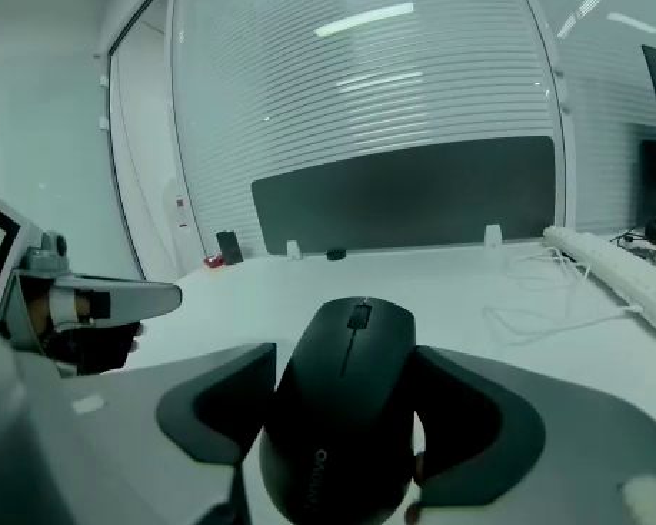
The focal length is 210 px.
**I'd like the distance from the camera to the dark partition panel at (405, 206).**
Somewhere near 46.9 cm.

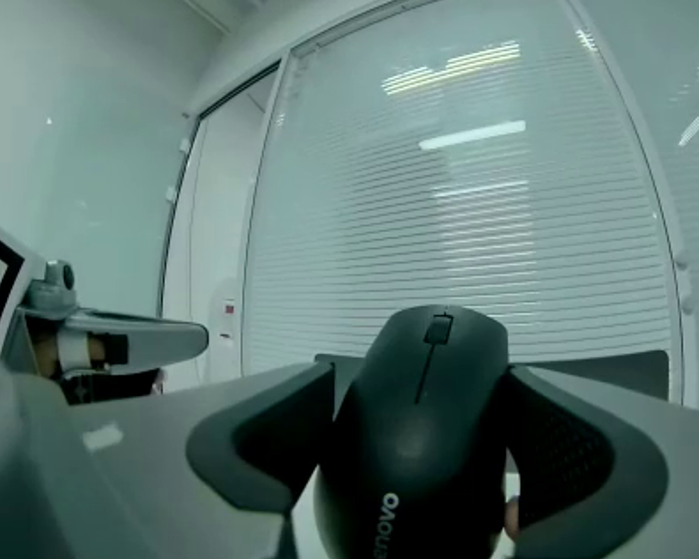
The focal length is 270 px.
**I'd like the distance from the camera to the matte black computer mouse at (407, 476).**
Somewhere near 7.8 cm.

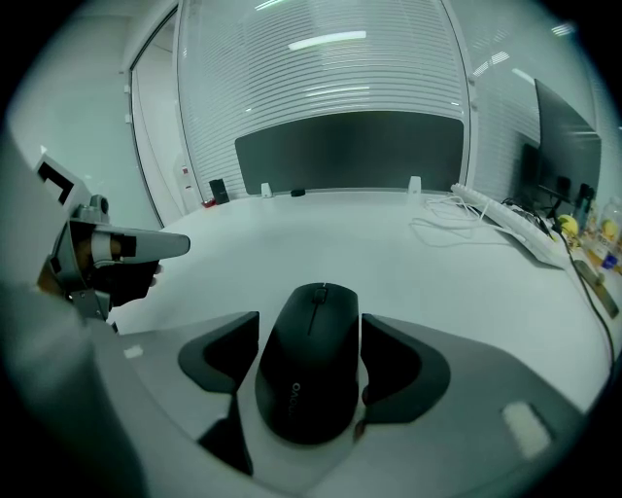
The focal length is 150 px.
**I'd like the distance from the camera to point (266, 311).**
Somewhere near 12.9 cm.

